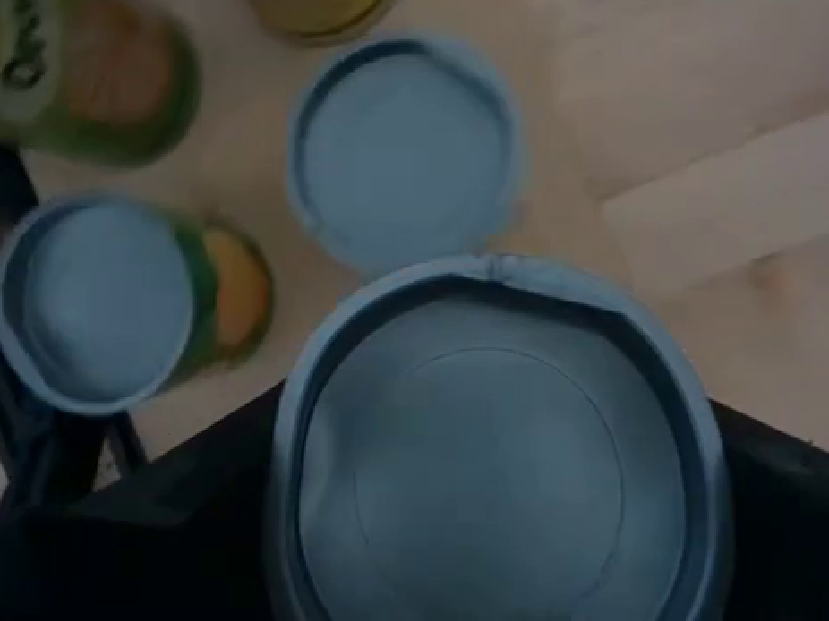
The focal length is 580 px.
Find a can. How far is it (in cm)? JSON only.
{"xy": [131, 292], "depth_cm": 17.4}
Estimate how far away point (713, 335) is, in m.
0.244
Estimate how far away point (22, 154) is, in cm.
24.3
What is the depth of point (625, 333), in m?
0.082
